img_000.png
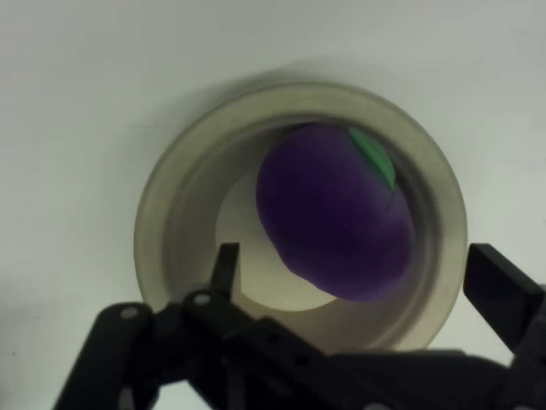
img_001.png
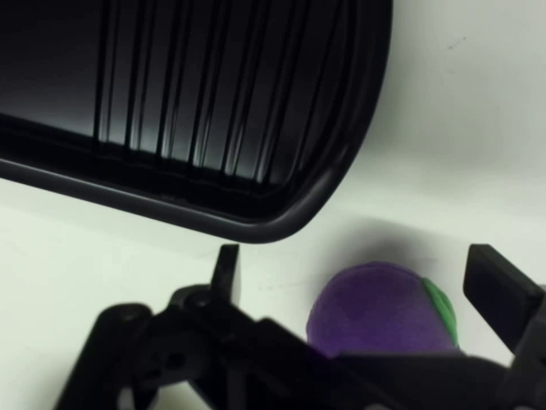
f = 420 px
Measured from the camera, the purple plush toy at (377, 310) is 17.6 cm away.
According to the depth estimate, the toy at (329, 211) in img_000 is 17.0 cm from the camera.
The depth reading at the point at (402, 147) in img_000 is 18.7 cm.
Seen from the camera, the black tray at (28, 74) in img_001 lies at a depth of 21.2 cm.
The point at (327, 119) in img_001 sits 19.7 cm from the camera.
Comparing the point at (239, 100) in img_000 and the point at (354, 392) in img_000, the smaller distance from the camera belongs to the point at (354, 392) in img_000.
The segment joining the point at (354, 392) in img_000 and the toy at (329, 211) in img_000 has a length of 10.1 cm.
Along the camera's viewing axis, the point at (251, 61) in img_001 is 19.4 cm out.
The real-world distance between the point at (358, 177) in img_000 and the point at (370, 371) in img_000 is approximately 9.5 cm.
